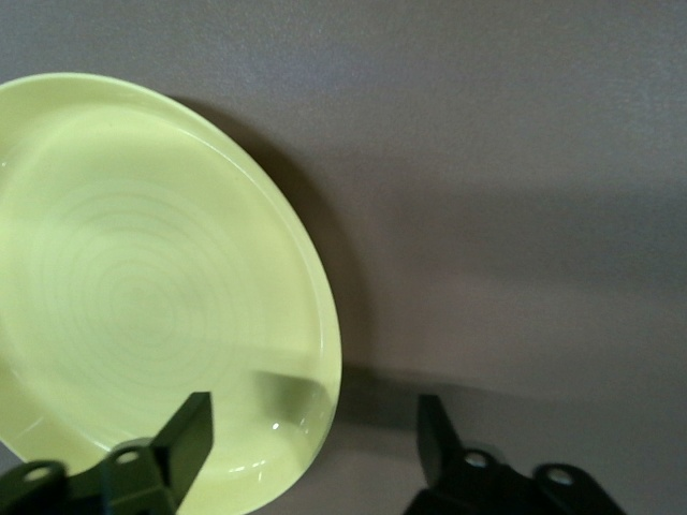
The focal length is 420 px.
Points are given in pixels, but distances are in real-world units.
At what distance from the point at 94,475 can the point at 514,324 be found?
134 millimetres

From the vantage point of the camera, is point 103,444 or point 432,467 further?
point 103,444

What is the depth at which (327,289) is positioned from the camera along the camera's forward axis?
0.473 feet

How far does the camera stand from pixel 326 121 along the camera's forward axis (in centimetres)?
13.8

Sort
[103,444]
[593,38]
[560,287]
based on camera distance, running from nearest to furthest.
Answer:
[593,38] < [560,287] < [103,444]

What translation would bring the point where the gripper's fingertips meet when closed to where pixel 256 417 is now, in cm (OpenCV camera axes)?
(-2.7, 0.7, 1.0)

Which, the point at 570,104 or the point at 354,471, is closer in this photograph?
the point at 570,104

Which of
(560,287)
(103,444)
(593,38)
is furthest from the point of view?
(103,444)

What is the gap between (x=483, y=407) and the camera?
155 millimetres

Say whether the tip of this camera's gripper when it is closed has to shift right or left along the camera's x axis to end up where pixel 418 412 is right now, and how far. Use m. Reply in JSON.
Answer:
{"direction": "right", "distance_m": 0.038}

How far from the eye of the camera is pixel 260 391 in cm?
17.0

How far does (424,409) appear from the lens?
13.9 centimetres

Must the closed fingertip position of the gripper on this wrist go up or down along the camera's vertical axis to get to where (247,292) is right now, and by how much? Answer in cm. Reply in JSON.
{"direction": "up", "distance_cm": 4.7}

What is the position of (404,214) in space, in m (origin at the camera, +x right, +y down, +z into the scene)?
(0.020, -0.015, 0.141)

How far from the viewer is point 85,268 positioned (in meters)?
0.173

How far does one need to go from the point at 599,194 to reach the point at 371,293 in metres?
0.080

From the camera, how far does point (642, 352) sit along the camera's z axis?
13.7cm

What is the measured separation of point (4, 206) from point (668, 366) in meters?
0.257

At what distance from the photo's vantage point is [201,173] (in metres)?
0.148

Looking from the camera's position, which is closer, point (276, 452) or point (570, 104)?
point (570, 104)

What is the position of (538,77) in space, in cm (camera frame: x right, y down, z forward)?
(5.7, -5.4, 12.1)

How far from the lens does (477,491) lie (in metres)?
0.096

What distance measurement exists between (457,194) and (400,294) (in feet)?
0.132

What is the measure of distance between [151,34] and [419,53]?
9.2 centimetres

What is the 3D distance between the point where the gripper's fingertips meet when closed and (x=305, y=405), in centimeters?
0.6

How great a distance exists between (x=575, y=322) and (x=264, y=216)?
11.3 centimetres

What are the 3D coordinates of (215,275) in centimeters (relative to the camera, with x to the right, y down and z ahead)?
(-5.0, 0.6, 16.0)
